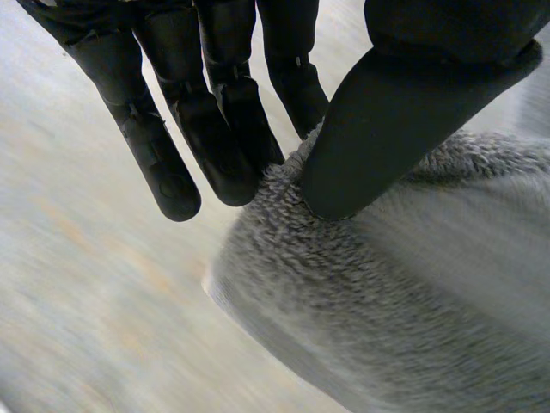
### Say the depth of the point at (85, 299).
Close to 50.3 cm.

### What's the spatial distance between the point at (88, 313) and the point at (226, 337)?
I get 20.9 cm.

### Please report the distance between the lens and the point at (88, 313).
It's 50.1 cm away.

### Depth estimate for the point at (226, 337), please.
About 51.5 cm from the camera.

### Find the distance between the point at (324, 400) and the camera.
The depth is 51.5 cm.

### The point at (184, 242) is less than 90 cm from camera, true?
yes

